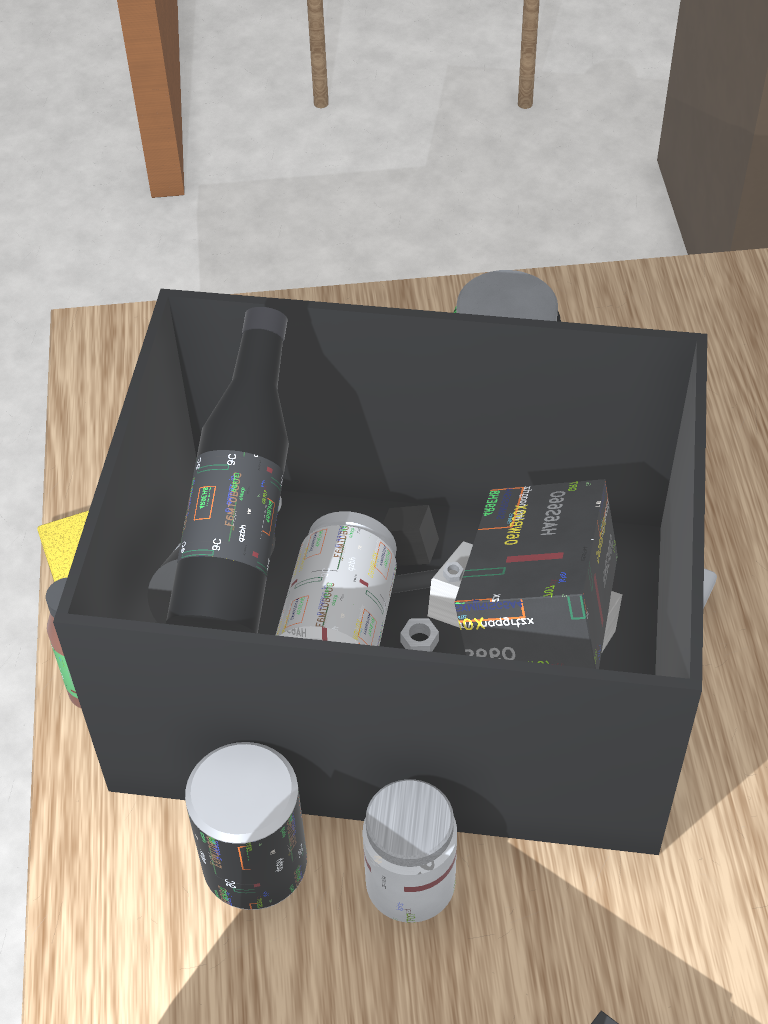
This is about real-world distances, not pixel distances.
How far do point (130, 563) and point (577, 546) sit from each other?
0.317m

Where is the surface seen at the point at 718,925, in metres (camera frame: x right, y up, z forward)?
(0.230, -0.284, 1.079)

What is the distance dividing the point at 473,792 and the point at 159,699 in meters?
0.224

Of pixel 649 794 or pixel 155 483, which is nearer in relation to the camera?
pixel 649 794

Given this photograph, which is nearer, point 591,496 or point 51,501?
point 591,496

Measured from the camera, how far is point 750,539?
128.3cm

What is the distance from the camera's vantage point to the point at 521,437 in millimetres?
1226

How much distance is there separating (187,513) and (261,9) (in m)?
2.315

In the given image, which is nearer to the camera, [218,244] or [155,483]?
[155,483]

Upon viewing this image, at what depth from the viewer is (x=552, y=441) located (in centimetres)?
122.5

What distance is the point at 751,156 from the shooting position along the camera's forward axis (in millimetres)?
2260

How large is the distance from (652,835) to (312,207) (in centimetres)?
185.6

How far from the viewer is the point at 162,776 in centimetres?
112.2

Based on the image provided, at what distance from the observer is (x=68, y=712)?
1194 millimetres

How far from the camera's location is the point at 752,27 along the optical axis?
2.191 meters

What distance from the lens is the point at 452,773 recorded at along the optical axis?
1.060 meters

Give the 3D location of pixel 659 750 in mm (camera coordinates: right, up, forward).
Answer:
(175, -152, 1000)
